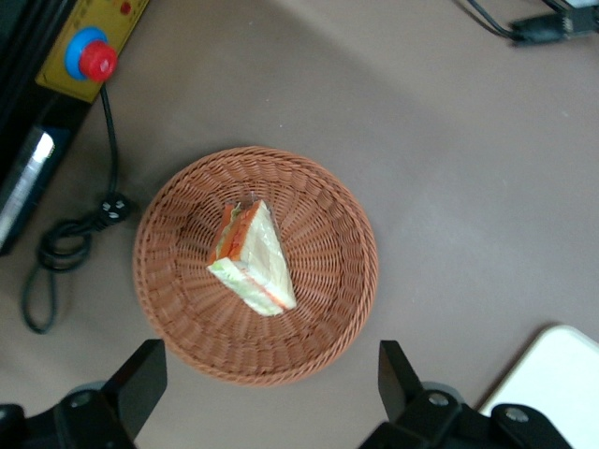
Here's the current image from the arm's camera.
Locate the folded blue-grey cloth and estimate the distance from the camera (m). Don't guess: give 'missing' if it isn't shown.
missing
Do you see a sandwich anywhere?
yes
